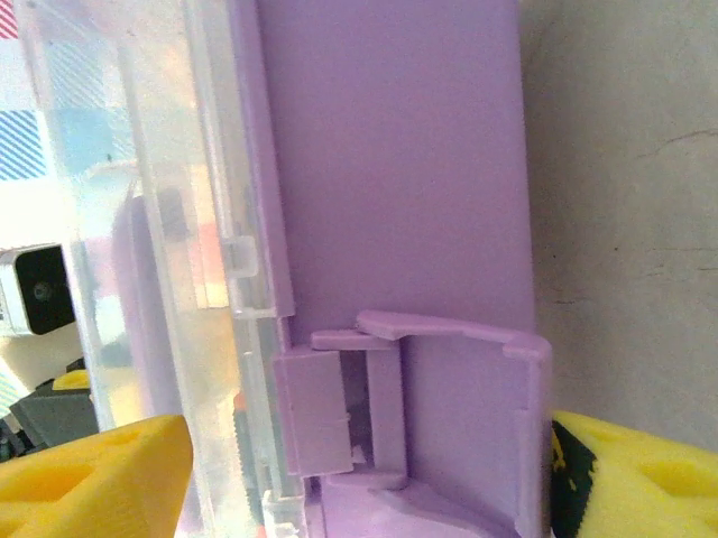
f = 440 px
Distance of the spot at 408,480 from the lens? 0.098 m
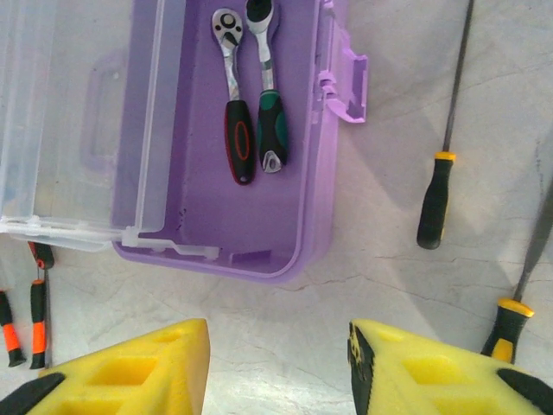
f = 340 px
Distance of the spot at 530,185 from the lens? 0.200 m
